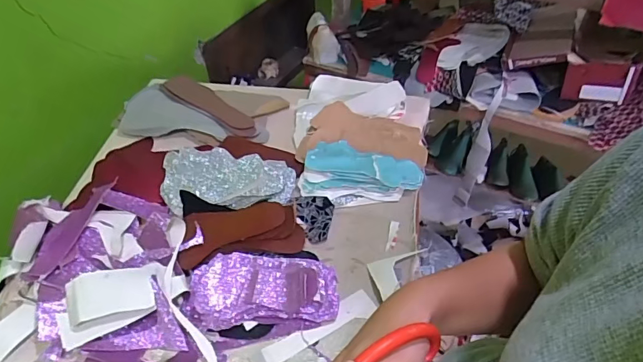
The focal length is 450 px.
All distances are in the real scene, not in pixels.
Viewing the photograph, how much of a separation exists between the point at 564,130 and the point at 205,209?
2.882ft

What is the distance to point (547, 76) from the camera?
45.41 inches

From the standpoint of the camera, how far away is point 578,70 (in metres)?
1.064

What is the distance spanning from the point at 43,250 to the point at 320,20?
2.987 ft

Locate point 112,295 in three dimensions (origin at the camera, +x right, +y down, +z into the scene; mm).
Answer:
(-274, 149, 583)

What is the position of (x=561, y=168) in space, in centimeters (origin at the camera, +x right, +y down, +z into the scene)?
(76.7, -4.0, 142.5)

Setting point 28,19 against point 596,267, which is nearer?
point 596,267

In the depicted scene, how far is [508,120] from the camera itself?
43.81 inches

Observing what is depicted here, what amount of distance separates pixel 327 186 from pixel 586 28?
0.887m

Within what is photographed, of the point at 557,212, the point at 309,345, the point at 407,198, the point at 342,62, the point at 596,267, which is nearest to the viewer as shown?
the point at 596,267

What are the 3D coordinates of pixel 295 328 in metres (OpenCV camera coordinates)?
(-0.035, 0.200, 0.602)

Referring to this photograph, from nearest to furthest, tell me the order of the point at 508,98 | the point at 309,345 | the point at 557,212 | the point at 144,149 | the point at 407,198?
the point at 557,212 < the point at 309,345 < the point at 407,198 < the point at 144,149 < the point at 508,98

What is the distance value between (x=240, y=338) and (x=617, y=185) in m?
0.487

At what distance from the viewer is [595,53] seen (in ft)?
3.890

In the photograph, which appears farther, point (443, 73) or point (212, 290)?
point (443, 73)

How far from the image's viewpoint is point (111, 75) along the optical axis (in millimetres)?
1160

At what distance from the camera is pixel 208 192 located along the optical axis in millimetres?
732

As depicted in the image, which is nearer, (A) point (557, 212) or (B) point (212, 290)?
(A) point (557, 212)

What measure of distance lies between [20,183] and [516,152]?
1.428 meters

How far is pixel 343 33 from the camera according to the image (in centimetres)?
139.5

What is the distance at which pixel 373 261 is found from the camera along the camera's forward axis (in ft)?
2.216

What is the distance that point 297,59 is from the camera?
2027 mm

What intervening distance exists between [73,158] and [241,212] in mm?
651
